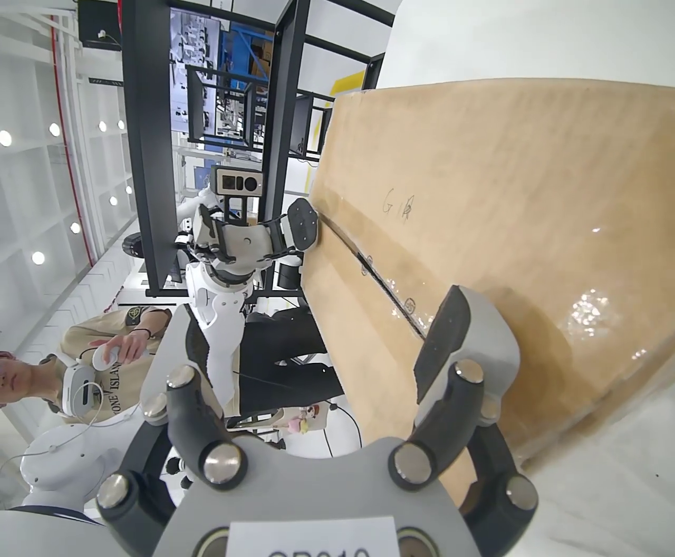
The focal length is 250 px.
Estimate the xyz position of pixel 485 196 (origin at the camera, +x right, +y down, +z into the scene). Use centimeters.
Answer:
(6.5, -3.3, 10.3)

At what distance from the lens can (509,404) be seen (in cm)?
9.2

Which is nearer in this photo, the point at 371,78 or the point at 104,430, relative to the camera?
the point at 104,430

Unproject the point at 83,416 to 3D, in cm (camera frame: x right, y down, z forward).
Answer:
(-73.5, 41.8, 72.0)

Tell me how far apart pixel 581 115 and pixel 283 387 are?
3.000 feet

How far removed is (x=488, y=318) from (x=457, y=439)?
0.128 ft

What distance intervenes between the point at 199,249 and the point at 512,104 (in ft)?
0.90

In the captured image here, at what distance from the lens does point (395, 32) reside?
0.43 meters

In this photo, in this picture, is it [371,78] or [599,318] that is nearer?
[599,318]

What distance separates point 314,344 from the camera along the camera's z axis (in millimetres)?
890

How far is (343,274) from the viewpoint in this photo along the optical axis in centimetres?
23.4

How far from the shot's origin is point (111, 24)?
93.01 inches

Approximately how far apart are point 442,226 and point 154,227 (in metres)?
0.74

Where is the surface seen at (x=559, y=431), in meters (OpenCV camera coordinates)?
(0.079, 0.053, 0.082)

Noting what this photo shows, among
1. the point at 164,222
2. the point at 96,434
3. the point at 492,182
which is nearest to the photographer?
the point at 492,182

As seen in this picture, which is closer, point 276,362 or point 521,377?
point 521,377

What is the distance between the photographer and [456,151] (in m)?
0.12

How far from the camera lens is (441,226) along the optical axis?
12.4 cm

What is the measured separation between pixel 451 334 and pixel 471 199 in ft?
0.20

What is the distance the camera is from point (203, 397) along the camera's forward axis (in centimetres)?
7.3

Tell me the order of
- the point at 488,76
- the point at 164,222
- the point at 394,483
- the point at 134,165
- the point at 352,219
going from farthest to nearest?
the point at 164,222
the point at 134,165
the point at 488,76
the point at 352,219
the point at 394,483

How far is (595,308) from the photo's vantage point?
0.07 m

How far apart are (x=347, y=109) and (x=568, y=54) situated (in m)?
0.20
